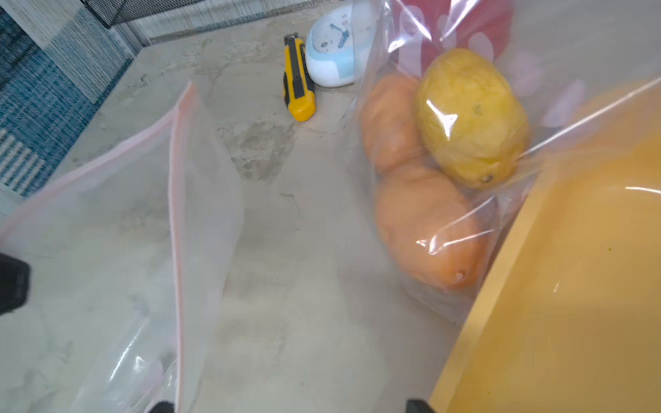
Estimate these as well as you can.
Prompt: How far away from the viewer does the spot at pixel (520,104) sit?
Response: 227 mm

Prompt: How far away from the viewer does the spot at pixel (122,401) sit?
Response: 263 mm

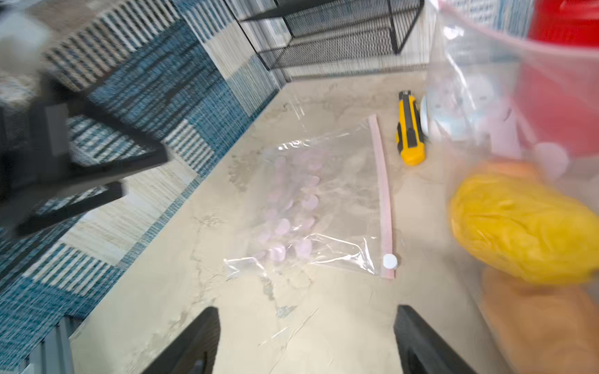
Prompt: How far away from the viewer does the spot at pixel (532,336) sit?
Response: 148 mm

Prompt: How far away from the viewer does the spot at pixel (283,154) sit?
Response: 477 mm

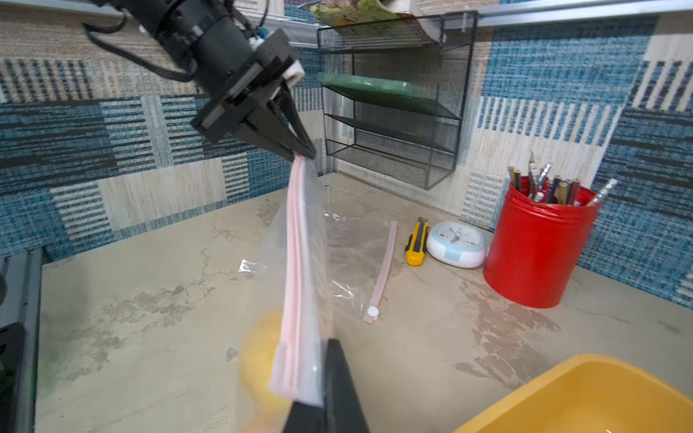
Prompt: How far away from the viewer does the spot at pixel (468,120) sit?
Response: 617 mm

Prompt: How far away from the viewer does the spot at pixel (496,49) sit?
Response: 542 mm

